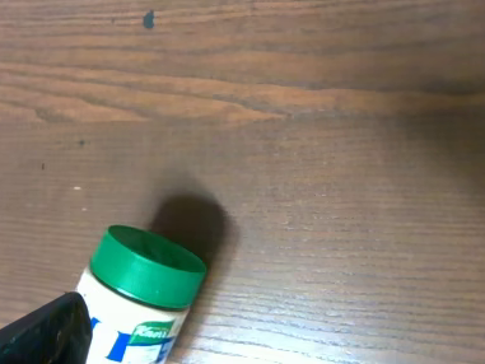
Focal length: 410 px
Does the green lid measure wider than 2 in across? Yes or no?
Yes.
